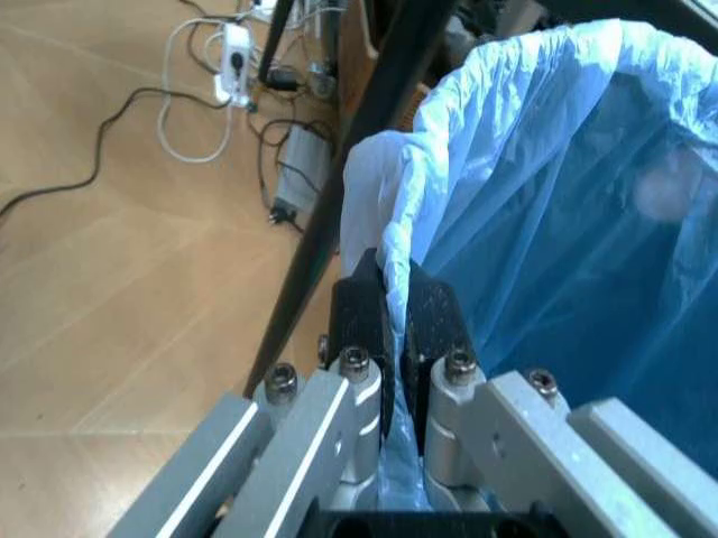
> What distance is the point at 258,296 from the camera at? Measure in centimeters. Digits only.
89.1
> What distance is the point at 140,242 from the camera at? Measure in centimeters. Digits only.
82.6
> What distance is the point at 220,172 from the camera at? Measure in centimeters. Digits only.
100.4
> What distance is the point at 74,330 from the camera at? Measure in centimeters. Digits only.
69.9
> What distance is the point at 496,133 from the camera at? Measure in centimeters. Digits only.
14.8
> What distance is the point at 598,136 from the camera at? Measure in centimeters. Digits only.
16.5
